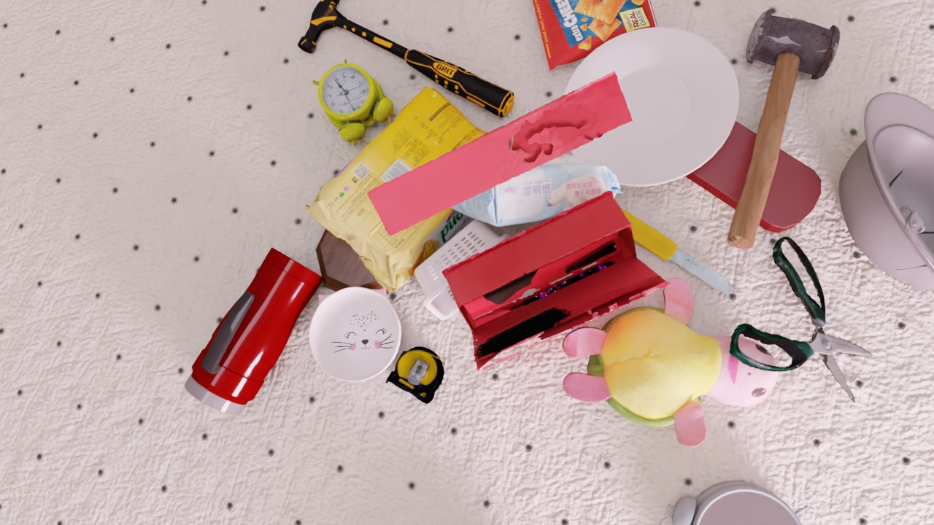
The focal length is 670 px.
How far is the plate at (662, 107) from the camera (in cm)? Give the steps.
Edge pixels: (565, 93), (739, 93)
Real size ≈ 21.2 cm
Size in the image = 739 − 565 = 174 px
Distance from the camera = focal length × real size / size in the image = 670 × 21.2 / 174 = 81.6 cm
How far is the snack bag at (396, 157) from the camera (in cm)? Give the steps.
Edge pixels: (358, 258), (486, 132)
Real size ≈ 22.2 cm
Size in the image = √((486 − 358)² + (258 − 132)²) = 180 px
Distance from the camera = focal length × real size / size in the image = 670 × 22.2 / 180 = 82.6 cm
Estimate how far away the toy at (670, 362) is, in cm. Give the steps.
Edge pixels: (583, 326), (699, 445)
Real size ≈ 18.7 cm
Size in the image = √((699 − 583)² + (445 − 326)²) = 166 px
Distance from the camera = focal length × real size / size in the image = 670 × 18.7 / 166 = 75.5 cm
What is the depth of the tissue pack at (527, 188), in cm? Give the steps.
Edge pixels: (468, 216), (607, 167)
Real size ≈ 17.0 cm
Size in the image = √((607 − 468)² + (216 − 167)²) = 147 px
Distance from the camera = focal length × real size / size in the image = 670 × 17.0 / 147 = 77.5 cm
